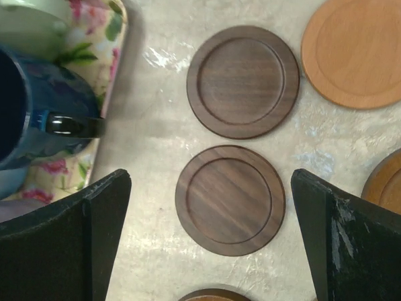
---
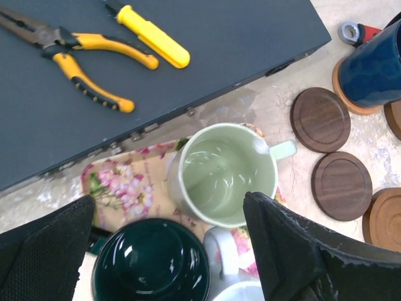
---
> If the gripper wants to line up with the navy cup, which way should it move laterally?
right
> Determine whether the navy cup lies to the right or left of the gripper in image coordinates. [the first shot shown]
left
